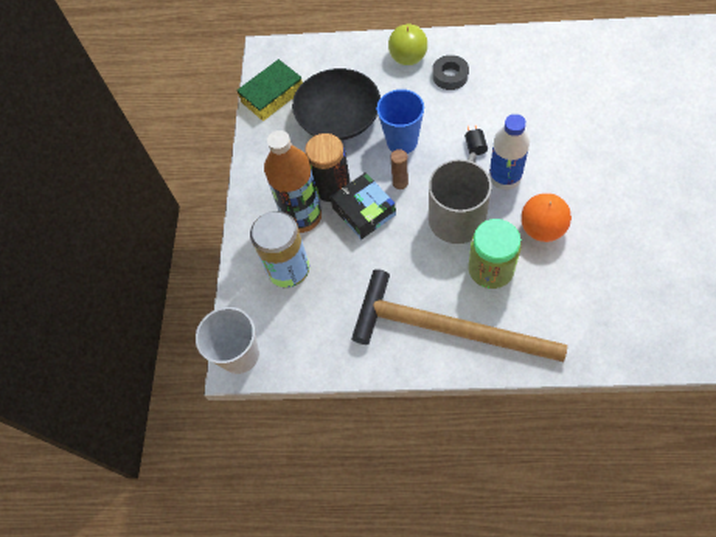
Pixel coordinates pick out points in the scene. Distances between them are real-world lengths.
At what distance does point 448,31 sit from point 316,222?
0.462 m

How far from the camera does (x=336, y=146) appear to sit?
101.2 cm

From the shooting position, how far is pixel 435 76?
1170mm

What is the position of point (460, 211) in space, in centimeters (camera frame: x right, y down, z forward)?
(14.5, -8.1, 95.9)

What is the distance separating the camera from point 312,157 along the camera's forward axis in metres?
1.007

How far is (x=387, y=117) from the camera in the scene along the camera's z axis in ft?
3.635

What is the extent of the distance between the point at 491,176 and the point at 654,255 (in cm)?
27.2

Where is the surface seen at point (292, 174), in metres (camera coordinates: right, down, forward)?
(-0.090, -0.131, 0.946)

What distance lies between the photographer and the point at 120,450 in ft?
4.761

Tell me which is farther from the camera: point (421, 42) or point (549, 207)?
point (421, 42)

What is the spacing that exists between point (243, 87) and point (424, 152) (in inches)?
13.19

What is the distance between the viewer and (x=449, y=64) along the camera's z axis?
1188mm

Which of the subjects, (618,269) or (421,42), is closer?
(618,269)

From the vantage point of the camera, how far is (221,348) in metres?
0.991

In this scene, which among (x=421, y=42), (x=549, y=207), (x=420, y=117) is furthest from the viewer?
(x=421, y=42)

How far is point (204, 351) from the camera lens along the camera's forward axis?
36.44 inches

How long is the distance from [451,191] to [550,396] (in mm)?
685
